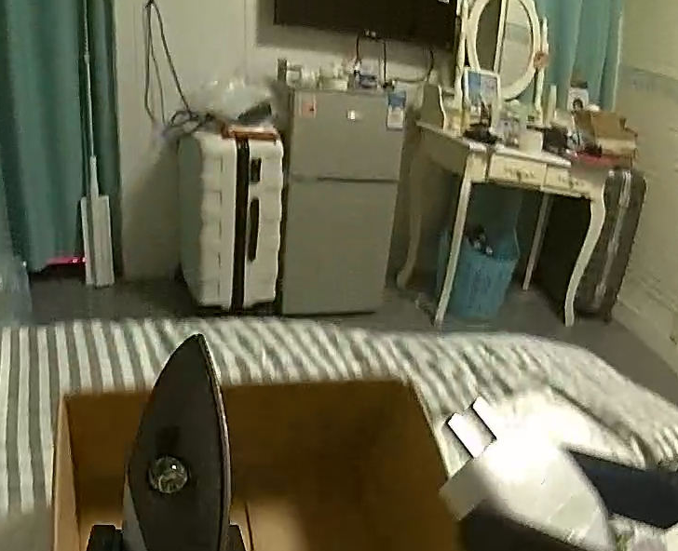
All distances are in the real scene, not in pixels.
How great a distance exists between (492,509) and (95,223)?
217.6 cm

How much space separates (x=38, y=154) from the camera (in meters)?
1.923

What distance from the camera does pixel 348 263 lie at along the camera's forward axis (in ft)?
6.782

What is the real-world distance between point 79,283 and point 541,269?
2.087 m

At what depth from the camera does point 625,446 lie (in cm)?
50.0

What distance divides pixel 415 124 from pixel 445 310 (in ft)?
2.417

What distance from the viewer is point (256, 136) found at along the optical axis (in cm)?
175.5

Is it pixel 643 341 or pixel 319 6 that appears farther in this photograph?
pixel 643 341

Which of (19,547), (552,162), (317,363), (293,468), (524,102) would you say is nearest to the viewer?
(19,547)

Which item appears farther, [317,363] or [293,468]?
[317,363]

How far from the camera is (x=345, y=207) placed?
1.970 metres

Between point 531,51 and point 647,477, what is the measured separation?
2.486m

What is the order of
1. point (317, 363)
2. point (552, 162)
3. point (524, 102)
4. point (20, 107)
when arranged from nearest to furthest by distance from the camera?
point (317, 363)
point (20, 107)
point (552, 162)
point (524, 102)

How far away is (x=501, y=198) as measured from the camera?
2.453m

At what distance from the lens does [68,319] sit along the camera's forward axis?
189.8cm

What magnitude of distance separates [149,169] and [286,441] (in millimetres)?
1904

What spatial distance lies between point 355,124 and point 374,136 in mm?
86

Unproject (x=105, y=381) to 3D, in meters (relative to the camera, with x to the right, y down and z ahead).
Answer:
(-0.196, 0.088, 0.450)

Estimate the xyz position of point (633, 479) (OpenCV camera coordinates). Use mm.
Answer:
(98, 56, 158)

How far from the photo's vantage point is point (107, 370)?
0.463 meters

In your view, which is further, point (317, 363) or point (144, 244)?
point (144, 244)

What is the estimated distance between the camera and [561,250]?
2.525 metres

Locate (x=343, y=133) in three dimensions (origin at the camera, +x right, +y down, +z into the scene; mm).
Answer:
(33, -467, 1867)
